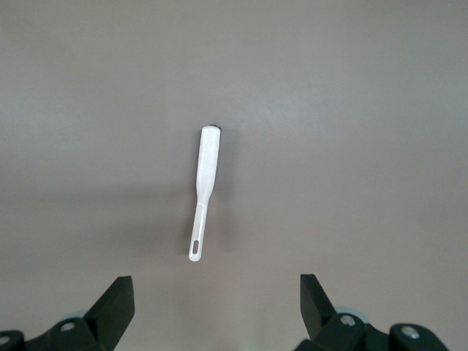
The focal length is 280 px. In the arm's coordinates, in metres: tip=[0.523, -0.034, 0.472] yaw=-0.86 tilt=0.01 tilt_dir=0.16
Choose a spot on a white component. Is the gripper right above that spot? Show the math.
White component: at (210, 131)
Where the gripper would land: (227, 181)
Error right in the image ≈ -0.034 m
Error up in the image ≈ 0.107 m
Image right, in the arm's axes = (cos(yaw), sin(yaw)) = (cos(-0.86), sin(-0.86)) = (0.652, -0.758)
Image up, in the arm's axes = (-sin(yaw), cos(yaw)) = (0.758, 0.652)
Move = error right * image right + error up * image up = -0.034 * (0.652, -0.758) + 0.107 * (0.758, 0.652) = (0.059, 0.096) m
Target = tip + move = (0.523, -0.034) + (0.059, 0.096) = (0.582, 0.062) m
Length of the move = sqrt(0.059^2 + 0.096^2) = 0.113 m
Lined up (within 0.02 m)? 0.113 >= 0.02, so no
